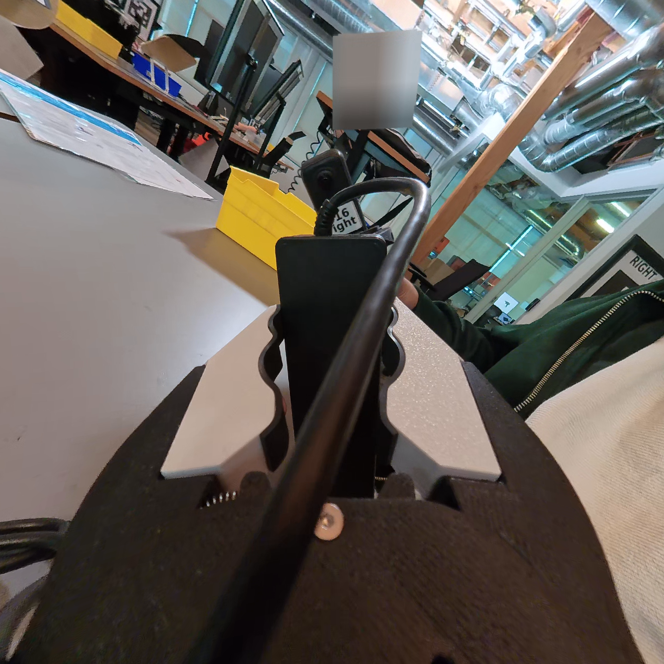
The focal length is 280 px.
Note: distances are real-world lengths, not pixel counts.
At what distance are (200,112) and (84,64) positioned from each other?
1.253 m

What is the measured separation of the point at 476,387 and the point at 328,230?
0.092 metres

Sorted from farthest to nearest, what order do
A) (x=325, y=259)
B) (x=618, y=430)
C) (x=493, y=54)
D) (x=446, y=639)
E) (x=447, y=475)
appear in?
1. (x=493, y=54)
2. (x=618, y=430)
3. (x=325, y=259)
4. (x=447, y=475)
5. (x=446, y=639)

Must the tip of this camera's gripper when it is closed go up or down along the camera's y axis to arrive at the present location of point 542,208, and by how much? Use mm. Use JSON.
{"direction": "up", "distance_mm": 1937}

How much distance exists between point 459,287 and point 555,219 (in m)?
3.768

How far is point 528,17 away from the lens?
2.051 m

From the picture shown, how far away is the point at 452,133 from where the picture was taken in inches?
193.83

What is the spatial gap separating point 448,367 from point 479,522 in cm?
4.6

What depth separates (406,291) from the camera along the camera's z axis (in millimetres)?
324

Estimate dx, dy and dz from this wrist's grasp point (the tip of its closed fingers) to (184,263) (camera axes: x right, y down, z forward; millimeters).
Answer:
(-180, -69, 186)

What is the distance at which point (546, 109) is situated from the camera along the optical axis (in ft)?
7.453

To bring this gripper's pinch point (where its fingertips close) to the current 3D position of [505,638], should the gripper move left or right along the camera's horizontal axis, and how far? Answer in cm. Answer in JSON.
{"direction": "right", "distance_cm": 2.4}

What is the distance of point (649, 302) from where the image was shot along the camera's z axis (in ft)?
0.862

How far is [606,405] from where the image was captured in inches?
8.97

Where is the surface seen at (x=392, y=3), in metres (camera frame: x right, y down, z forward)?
(0.743, -4.062, 3.450)

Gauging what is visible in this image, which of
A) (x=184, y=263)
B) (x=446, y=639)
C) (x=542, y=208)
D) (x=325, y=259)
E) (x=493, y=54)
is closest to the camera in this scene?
(x=446, y=639)

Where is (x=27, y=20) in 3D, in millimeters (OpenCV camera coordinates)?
(-276, -282, 252)

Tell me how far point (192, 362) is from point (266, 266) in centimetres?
29.7

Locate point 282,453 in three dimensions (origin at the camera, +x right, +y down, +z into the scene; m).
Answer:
(-0.014, 0.034, 0.079)

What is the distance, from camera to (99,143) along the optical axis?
0.473 m

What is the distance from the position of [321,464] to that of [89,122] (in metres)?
0.780

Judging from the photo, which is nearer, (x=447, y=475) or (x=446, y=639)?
(x=446, y=639)

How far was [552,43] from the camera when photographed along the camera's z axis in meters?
2.380

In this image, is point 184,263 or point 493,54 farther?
point 493,54

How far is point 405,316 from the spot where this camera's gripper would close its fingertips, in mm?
49

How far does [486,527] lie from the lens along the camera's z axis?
5.3cm

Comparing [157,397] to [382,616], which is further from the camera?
[157,397]
